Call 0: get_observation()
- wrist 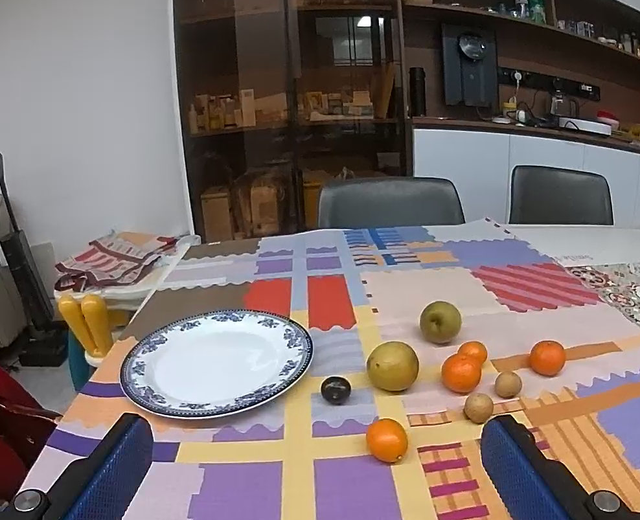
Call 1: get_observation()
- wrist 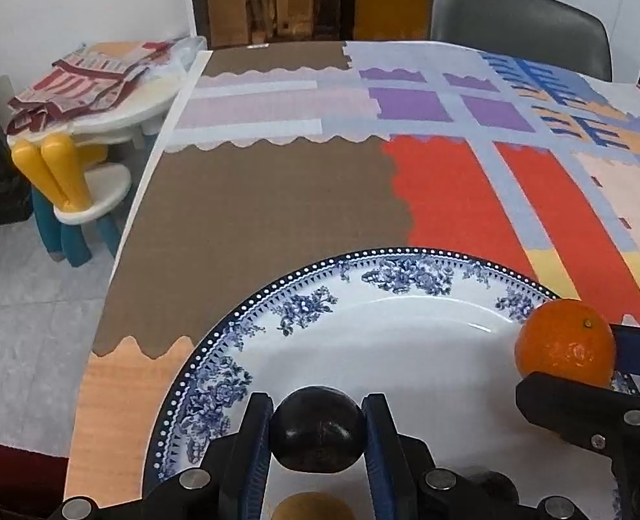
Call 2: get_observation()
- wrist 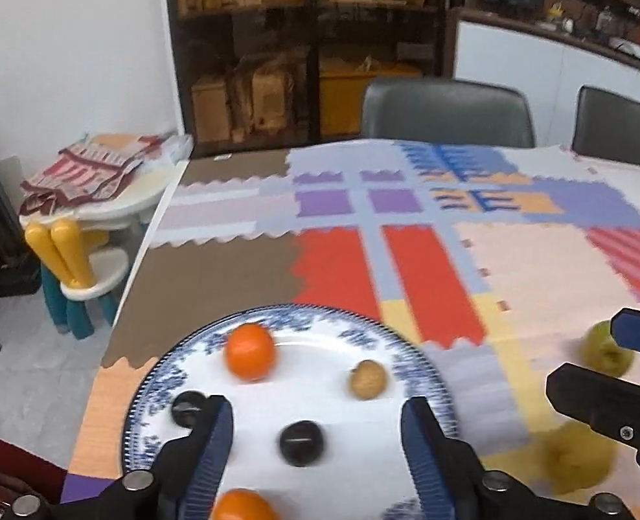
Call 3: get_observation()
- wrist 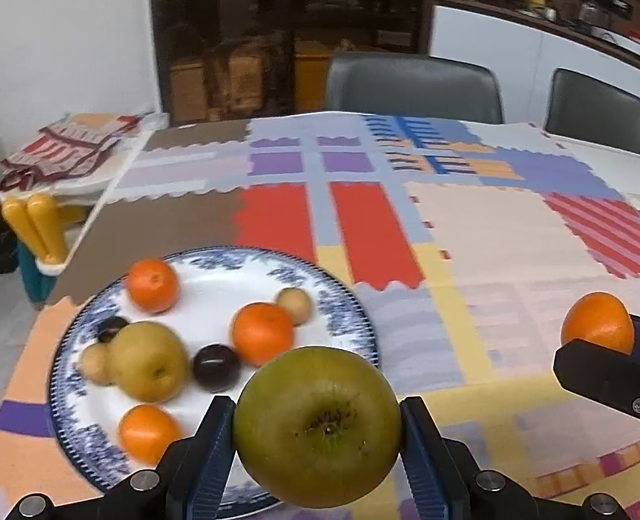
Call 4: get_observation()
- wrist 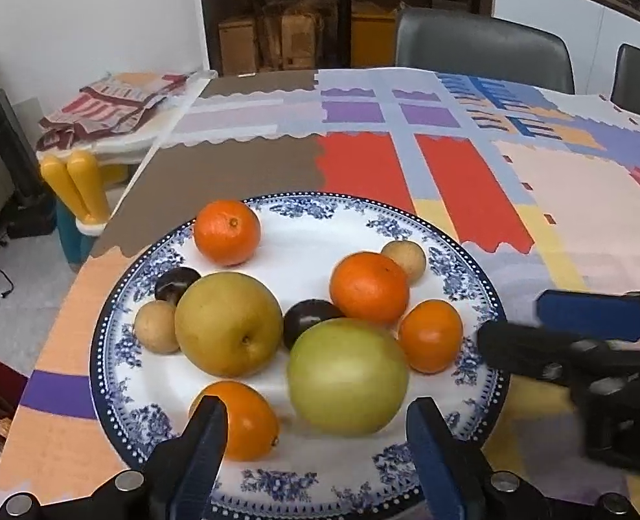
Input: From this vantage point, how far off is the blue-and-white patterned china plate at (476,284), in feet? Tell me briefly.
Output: 0.7 feet, roughly.
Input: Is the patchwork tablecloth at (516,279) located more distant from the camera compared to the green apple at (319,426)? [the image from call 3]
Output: yep
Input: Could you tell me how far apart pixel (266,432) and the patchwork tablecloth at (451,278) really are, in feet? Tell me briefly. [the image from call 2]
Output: 0.7 feet
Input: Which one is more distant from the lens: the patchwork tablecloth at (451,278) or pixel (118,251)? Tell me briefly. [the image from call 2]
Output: Pixel (118,251) lies farther out.
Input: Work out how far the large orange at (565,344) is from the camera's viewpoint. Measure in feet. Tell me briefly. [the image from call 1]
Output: Depth: 0.4 feet.
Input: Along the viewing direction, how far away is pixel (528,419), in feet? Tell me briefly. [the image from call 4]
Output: Around 0.5 feet.
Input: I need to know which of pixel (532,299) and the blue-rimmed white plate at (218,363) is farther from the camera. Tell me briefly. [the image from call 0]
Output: Looks like pixel (532,299).
